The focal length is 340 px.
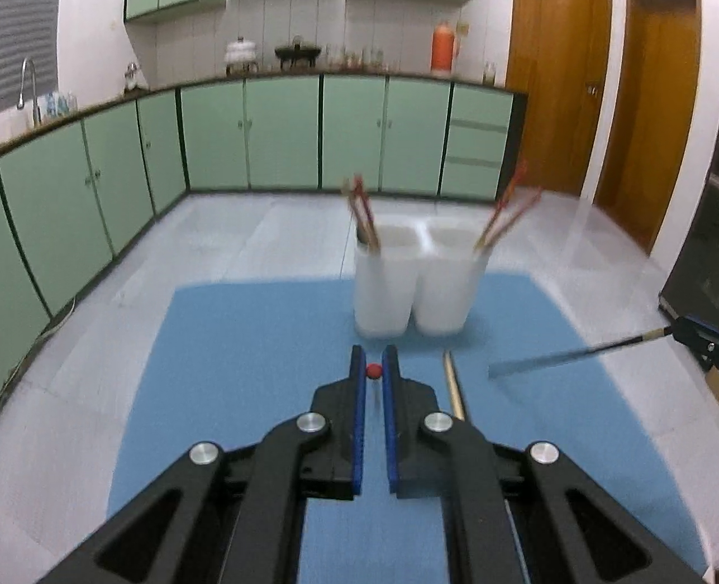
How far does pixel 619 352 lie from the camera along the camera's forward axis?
1.044m

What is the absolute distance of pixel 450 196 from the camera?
2.026m

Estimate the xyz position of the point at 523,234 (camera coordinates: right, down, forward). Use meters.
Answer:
(0.939, -0.321, 1.788)

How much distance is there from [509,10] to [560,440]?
8.763 ft

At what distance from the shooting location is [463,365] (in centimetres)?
37.9

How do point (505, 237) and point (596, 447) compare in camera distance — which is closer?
point (596, 447)

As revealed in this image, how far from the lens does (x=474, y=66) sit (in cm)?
195.0

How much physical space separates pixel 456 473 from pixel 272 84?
2.074m

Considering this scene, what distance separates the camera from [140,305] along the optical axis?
1.190 m

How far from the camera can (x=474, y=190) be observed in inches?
78.22

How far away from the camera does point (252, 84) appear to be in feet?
5.435

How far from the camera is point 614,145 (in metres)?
2.008

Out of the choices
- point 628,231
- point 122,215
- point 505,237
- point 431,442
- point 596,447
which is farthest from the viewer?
point 628,231

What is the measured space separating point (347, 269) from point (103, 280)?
1.180 metres

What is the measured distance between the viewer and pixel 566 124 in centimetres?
212.2

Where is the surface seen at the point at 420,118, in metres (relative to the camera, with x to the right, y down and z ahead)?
(0.339, -0.978, 1.744)

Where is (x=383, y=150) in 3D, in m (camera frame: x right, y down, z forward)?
(0.136, -0.824, 1.882)

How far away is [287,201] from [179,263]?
0.809m

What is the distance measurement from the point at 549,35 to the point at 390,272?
2.671 meters

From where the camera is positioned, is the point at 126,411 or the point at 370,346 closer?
the point at 370,346

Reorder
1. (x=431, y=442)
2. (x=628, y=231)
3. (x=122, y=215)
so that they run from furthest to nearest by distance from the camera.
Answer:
(x=628, y=231) → (x=122, y=215) → (x=431, y=442)

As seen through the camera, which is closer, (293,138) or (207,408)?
(207,408)

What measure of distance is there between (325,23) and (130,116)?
1.439m
